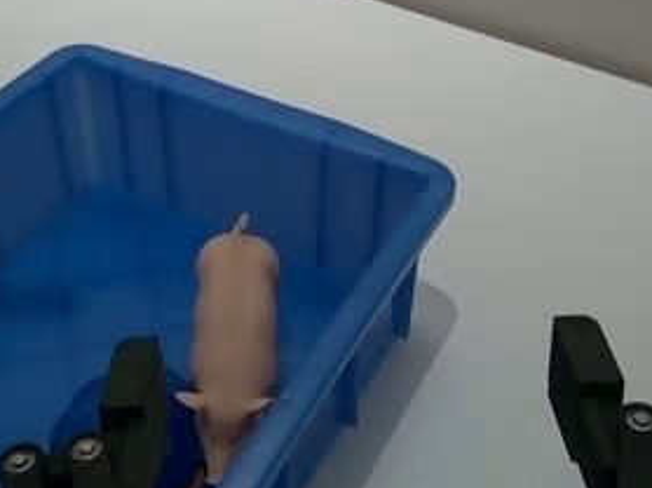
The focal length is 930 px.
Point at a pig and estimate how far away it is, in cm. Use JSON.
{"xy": [228, 400], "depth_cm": 27.7}
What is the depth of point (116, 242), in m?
0.388
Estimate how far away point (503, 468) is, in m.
0.315
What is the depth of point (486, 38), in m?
0.541
